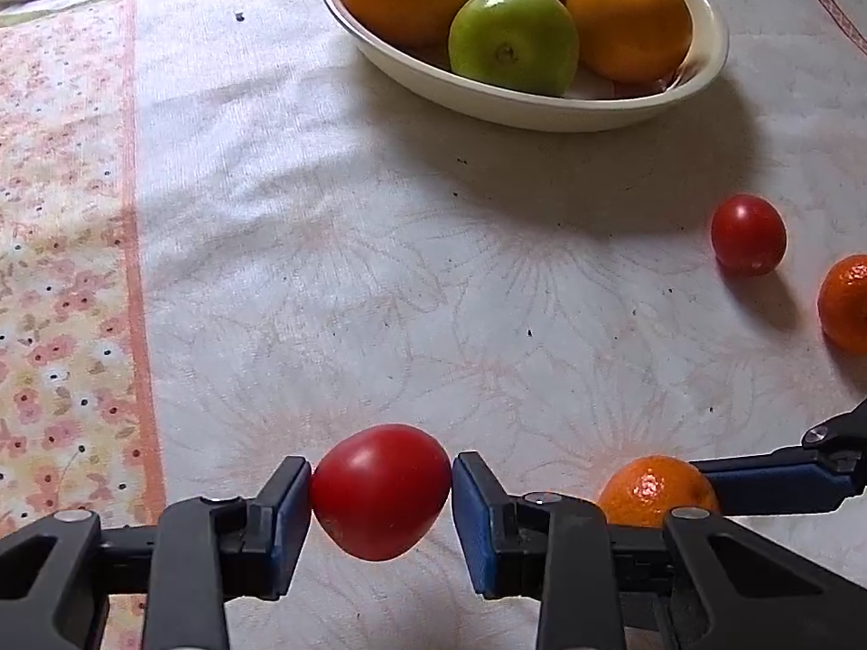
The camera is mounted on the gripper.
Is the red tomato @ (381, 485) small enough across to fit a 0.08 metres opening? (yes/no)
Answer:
Yes.
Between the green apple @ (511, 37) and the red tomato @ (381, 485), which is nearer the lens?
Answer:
The red tomato.
